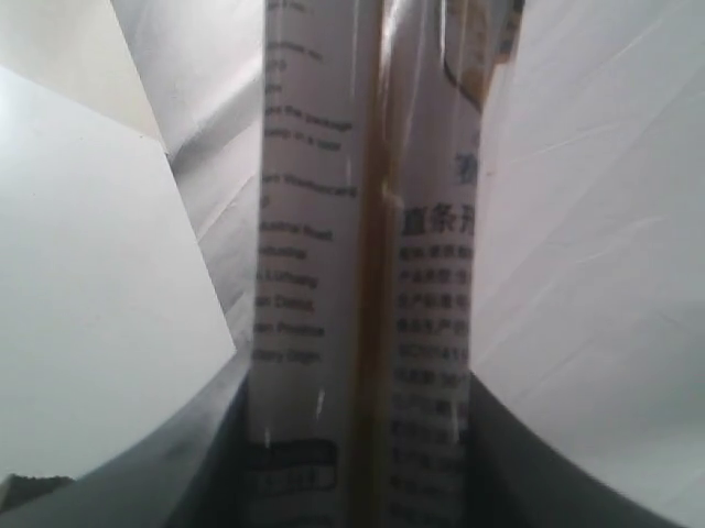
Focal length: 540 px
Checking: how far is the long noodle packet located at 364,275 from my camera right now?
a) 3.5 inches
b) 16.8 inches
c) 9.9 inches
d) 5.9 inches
a
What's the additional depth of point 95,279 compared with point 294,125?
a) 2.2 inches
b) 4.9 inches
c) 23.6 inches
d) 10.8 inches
c
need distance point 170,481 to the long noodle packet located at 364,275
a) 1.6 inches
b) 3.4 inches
a
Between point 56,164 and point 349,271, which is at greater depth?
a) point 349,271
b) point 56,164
b
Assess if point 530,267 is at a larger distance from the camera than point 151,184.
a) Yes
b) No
b
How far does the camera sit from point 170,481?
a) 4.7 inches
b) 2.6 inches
b
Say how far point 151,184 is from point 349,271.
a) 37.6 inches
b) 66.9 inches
a
